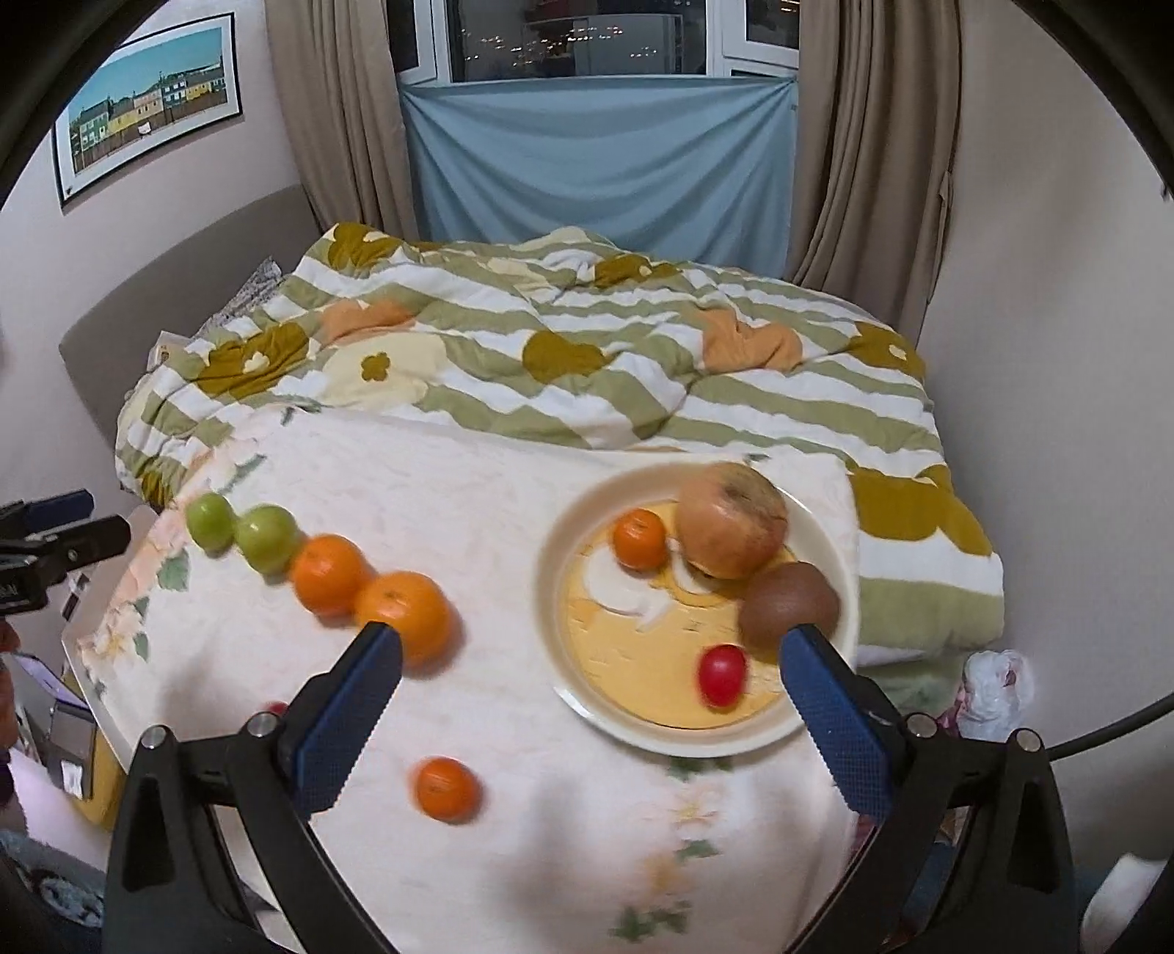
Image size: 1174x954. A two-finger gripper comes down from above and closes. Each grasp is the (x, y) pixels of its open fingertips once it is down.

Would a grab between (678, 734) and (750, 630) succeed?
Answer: No

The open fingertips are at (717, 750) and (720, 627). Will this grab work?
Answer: No

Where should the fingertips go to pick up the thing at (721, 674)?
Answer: [[680, 653], [754, 707]]

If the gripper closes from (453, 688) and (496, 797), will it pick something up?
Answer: No

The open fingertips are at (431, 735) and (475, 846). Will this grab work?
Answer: Yes

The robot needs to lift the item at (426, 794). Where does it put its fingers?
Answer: [[442, 838], [460, 745]]

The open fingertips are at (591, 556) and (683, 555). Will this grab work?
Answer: No

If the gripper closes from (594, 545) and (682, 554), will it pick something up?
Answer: No

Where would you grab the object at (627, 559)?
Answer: [[634, 505], [640, 600]]

